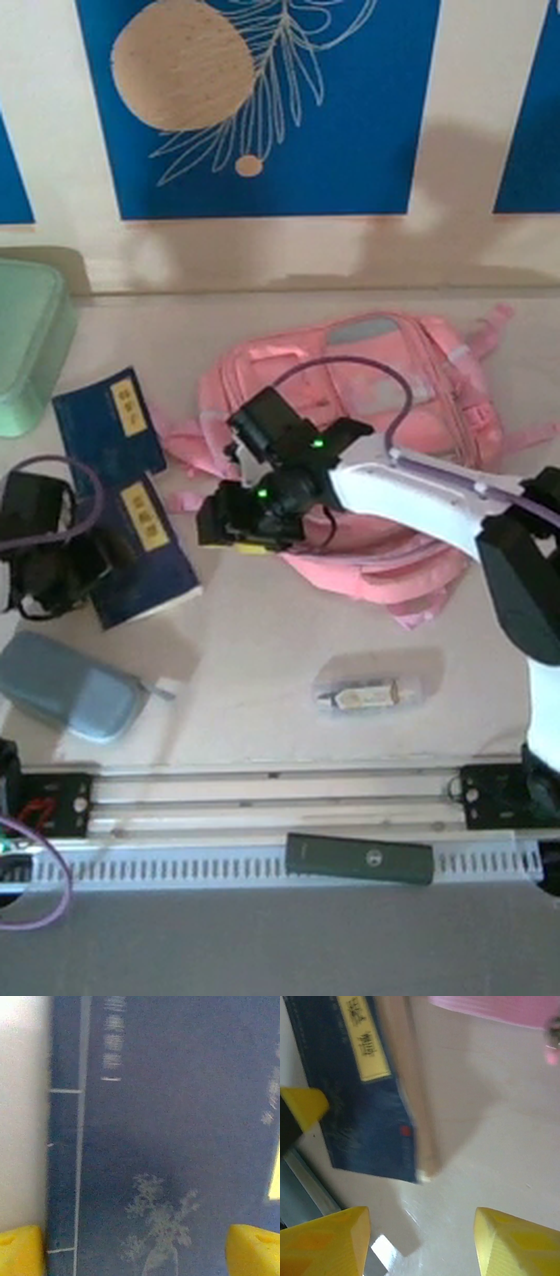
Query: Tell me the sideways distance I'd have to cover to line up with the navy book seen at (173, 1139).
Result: 1 cm right.
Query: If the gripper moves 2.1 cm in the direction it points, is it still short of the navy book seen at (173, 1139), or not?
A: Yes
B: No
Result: B
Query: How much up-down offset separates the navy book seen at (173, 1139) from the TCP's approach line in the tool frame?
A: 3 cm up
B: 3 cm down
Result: A
